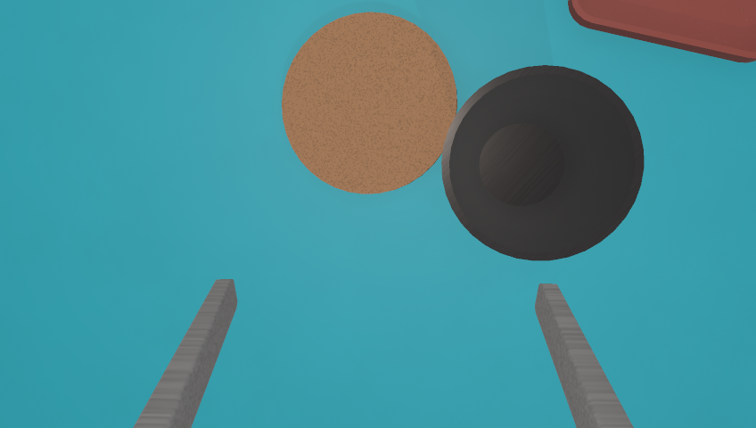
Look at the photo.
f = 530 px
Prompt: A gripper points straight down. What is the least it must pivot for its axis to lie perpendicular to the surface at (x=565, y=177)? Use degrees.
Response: 82 deg

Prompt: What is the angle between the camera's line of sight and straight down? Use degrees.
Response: 12 deg

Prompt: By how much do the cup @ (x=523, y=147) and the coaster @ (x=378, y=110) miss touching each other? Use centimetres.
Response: 1.5 cm

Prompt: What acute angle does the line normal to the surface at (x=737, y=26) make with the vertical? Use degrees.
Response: 0 deg

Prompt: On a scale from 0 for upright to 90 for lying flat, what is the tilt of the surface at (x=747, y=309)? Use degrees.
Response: 90 deg

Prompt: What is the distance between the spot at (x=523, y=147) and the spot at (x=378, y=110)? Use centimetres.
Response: 8.3 cm

